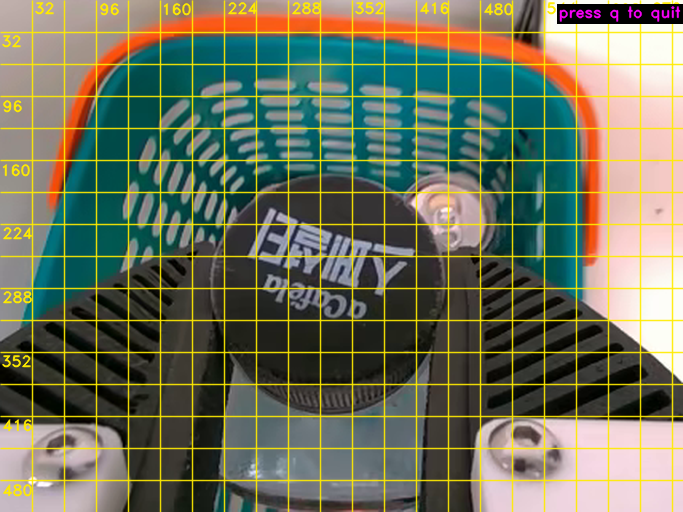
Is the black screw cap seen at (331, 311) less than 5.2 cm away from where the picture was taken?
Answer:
no
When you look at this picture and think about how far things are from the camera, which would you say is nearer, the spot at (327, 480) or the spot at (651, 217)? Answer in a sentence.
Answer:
Checking the spot at (327, 480) against the spot at (651, 217), the one with less depth is the spot at (327, 480).
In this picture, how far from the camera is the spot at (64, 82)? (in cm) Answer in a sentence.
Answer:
Measured from the camera, the spot at (64, 82) is 44 cm away.
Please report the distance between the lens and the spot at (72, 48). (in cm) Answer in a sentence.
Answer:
Measured from the camera, the spot at (72, 48) is 44 cm away.
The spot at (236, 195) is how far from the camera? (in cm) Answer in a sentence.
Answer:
The z-distance from the camera to the spot at (236, 195) is 50 cm.
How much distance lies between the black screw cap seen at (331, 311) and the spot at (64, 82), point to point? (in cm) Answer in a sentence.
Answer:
The black screw cap seen at (331, 311) and the spot at (64, 82) are 41 cm apart.
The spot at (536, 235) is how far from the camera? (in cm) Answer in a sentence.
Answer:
From the viewpoint of this photo, the spot at (536, 235) is 33 cm away.
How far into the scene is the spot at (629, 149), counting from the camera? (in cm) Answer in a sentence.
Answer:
The distance between the lens and the spot at (629, 149) is 36 cm.
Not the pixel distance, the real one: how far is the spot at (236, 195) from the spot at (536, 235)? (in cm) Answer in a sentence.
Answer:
The straight-line distance between the spot at (236, 195) and the spot at (536, 235) is 25 cm.
